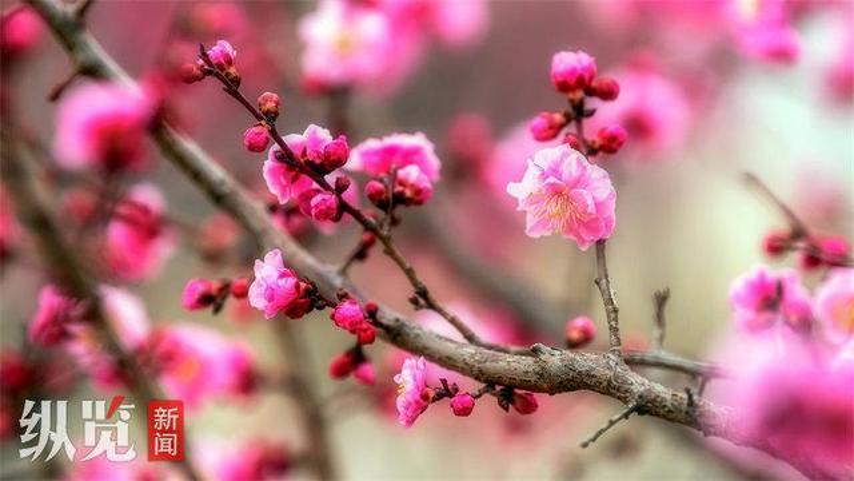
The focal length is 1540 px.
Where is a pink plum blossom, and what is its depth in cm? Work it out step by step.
Location: (566, 197)
Opposite edges: (526, 170), (613, 230)
Size in the image = √((613 − 526)² + (230 − 170)²) = 106 px
True size ≈ 2.4 cm
Distance from the camera = focal length × true size ÷ size in the image = 1540 × 2.4 ÷ 106 = 34.9 cm
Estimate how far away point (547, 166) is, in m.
0.35
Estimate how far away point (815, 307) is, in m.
0.43
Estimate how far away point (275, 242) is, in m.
0.40
